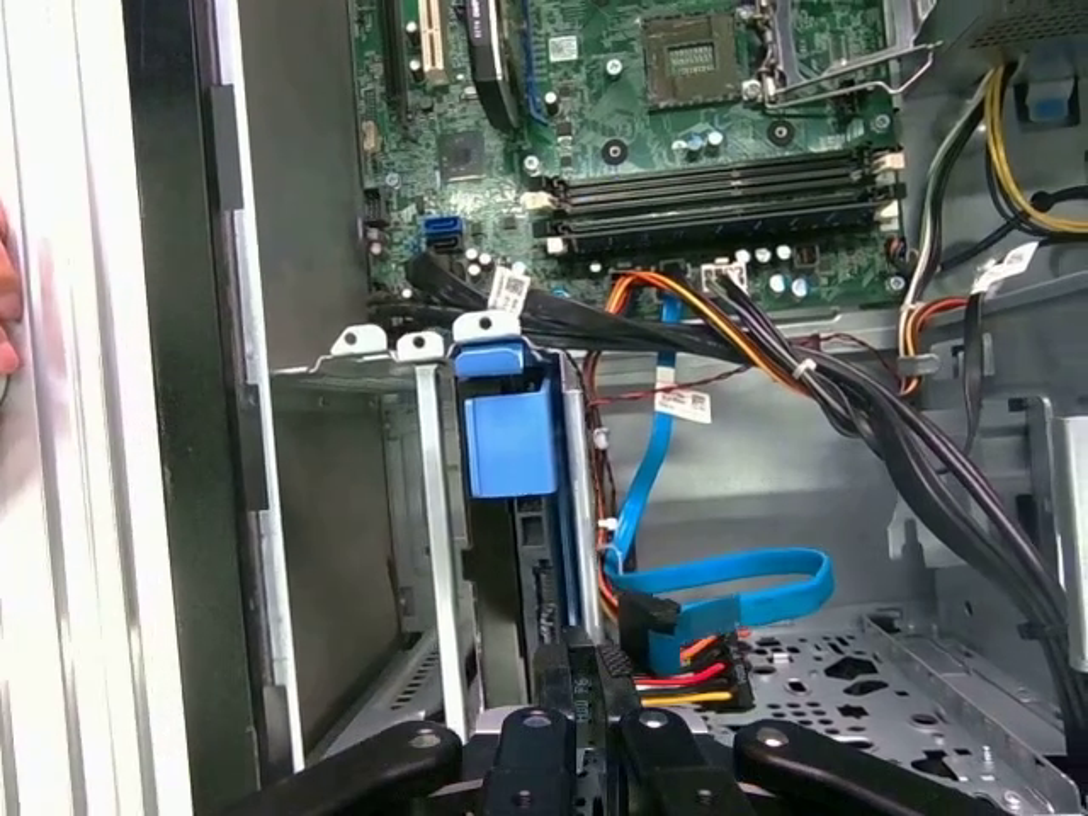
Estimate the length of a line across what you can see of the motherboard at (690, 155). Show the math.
True size ≈ 23.9 cm
Edges: (362, 155), (898, 155)
Apparent size = 898 − 362 = 536 px
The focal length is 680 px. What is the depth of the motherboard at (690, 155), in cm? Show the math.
Depth = focal length × true size ÷ apparent size = 680 × 23.9 ÷ 536 = 30.3 cm
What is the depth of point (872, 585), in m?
0.318
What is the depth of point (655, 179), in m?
0.303
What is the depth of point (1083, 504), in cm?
15.6
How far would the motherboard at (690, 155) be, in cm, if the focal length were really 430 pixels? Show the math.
Depth = focal length × true size ÷ apparent size = 430 × 23.9 ÷ 536 = 19.2 cm
